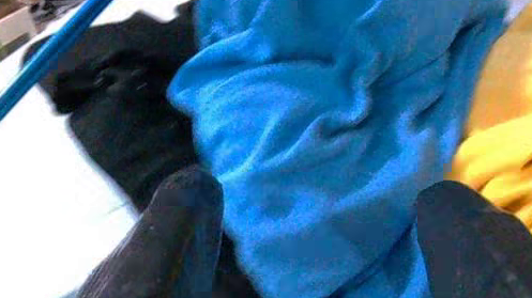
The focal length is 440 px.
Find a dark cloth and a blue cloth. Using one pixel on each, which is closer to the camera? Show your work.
Dark cloth: at (112, 77), depth ≈ 28.4 cm
Blue cloth: at (324, 92), depth ≈ 18.8 cm
Comparison: 18.8 < 28.4
Closer to the camera: blue cloth
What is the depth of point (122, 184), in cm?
25.8
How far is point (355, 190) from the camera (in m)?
0.177
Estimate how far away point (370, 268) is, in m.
0.180
